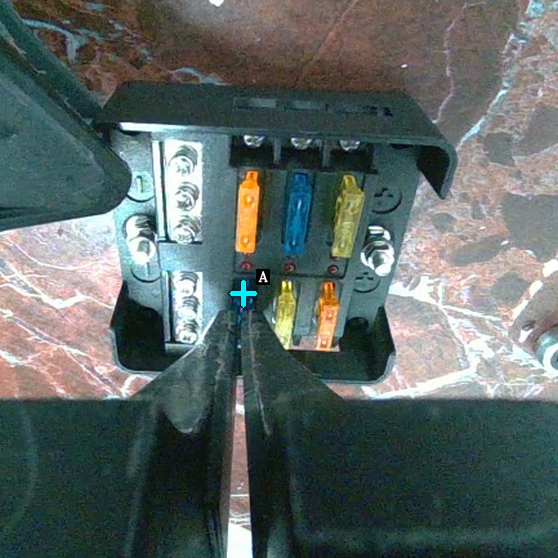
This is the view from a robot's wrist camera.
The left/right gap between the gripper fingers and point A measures 0.006 m to the right.
